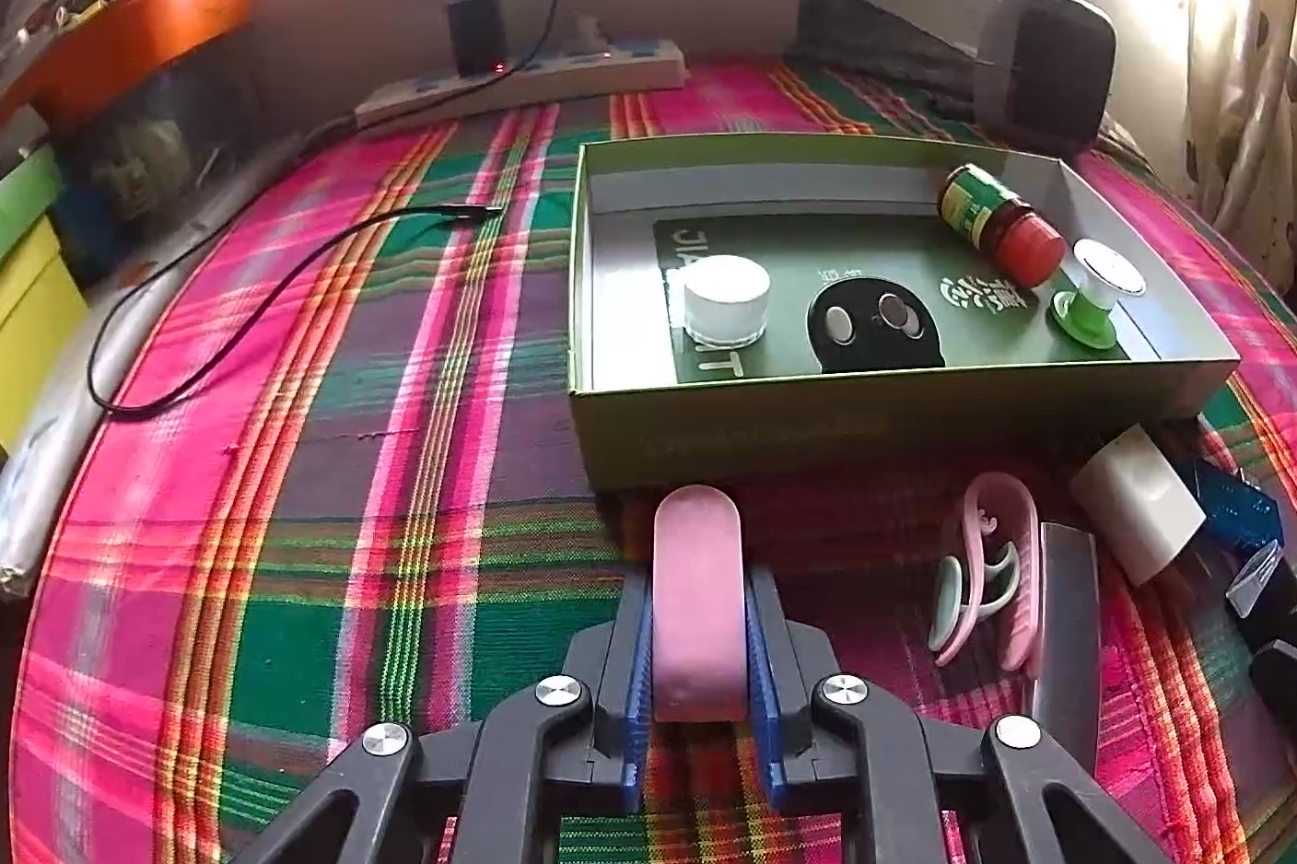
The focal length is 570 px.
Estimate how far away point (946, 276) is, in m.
0.21
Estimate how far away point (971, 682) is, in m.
0.11
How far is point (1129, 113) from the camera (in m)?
0.46
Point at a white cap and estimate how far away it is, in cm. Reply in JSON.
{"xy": [727, 292], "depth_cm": 16.5}
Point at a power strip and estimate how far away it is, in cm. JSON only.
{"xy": [639, 64], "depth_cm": 34.7}
